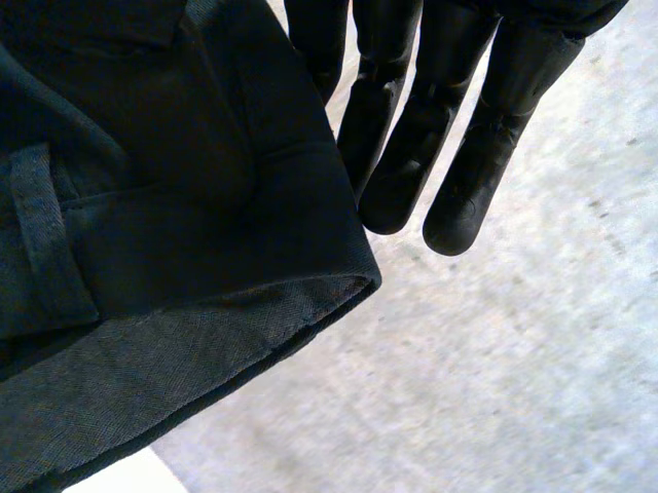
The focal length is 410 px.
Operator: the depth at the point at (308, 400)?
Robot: 69.2 centimetres.
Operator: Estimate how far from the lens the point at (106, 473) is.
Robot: 58.8 centimetres.
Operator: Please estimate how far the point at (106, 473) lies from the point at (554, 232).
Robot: 80.6 centimetres.
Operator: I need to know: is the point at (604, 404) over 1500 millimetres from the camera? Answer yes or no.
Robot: No.
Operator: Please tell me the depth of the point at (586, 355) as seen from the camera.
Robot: 66.0 centimetres.
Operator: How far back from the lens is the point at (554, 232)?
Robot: 69.0 centimetres.
